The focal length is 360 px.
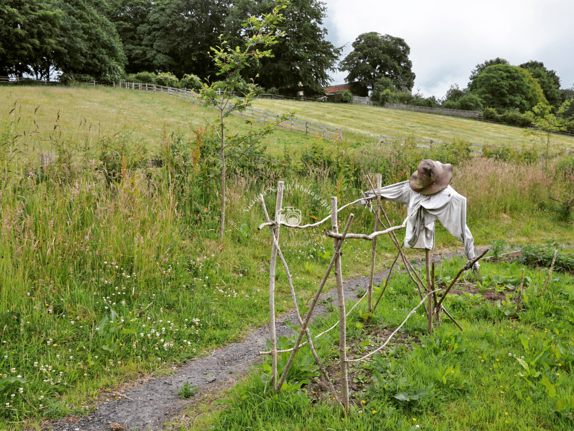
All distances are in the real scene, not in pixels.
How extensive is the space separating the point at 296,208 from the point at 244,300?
11.2 ft

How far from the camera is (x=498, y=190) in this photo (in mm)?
9889

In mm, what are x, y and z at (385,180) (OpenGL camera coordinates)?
(2624, 932, -9496)

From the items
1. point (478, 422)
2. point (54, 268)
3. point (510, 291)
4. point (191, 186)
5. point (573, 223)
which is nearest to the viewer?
point (478, 422)

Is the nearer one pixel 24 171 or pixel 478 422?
pixel 478 422

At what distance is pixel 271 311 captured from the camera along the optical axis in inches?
107

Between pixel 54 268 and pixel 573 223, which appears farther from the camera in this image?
pixel 573 223

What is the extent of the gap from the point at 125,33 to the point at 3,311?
5920cm

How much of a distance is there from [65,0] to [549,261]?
166 feet

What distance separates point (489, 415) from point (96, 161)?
6.29 meters

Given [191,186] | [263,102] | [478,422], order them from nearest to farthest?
[478,422], [191,186], [263,102]

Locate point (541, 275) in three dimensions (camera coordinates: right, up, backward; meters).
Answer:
(3.66, -0.86, -5.12)

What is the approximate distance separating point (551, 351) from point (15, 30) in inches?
1661

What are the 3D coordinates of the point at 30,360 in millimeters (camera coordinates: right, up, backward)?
(-2316, -1311, -3234)

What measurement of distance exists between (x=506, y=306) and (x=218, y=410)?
3587mm

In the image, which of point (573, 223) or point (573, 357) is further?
point (573, 223)

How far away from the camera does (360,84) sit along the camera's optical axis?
60.4 metres

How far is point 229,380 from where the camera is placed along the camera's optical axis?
337 cm

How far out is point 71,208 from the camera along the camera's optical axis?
5.12 meters

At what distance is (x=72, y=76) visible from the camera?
37.2 meters

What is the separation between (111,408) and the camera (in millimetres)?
2971

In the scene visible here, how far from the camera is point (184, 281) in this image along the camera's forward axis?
193 inches

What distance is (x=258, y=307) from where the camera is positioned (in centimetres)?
477
